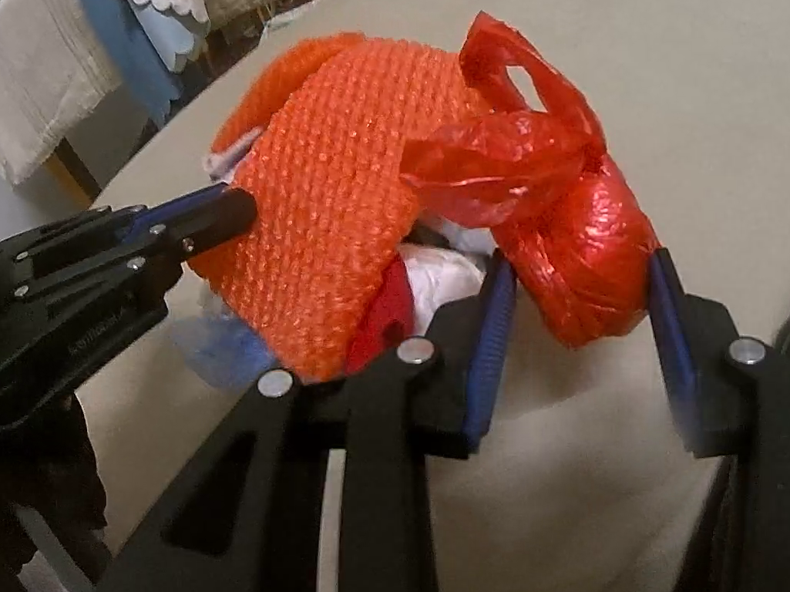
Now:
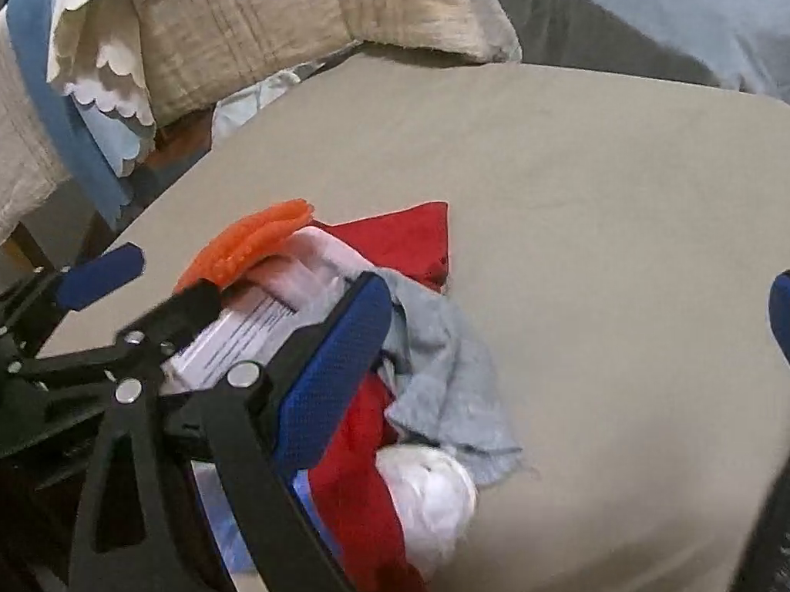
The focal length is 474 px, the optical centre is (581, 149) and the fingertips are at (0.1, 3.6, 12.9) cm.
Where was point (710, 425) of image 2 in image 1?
[721, 256]
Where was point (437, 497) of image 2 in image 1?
[449, 287]
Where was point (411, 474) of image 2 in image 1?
[429, 266]
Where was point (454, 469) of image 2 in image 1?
[469, 268]
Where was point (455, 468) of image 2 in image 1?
[470, 267]
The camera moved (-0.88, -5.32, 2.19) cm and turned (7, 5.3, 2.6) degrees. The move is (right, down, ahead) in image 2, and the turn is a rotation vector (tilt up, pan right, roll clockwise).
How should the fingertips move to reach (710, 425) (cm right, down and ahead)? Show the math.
Same point in image 1: (721, 256)
Lens distortion: too large to triangulate
Depth by eye ≈ 18.9 cm
Right of the camera ≈ 6.0 cm
Down from the camera ≈ 13.0 cm
Offset = (right, down, depth) - fingertips = (6.0, 13.0, 18.9) - (0.1, 3.6, 12.9) = (5.9, 9.4, 6.0) cm
Would the fingertips close on that exact spot? no
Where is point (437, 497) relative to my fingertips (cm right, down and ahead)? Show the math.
Same point in image 1: (449, 287)
Lens distortion: too large to triangulate
Depth by eye ≈ 13.3 cm
Right of the camera ≈ -5.3 cm
Down from the camera ≈ 12.8 cm
Offset = (right, down, depth) - fingertips = (-5.3, 12.8, 13.3) - (0.1, 3.6, 12.9) = (-5.4, 9.2, 0.4) cm
Would the fingertips close on that exact spot? no
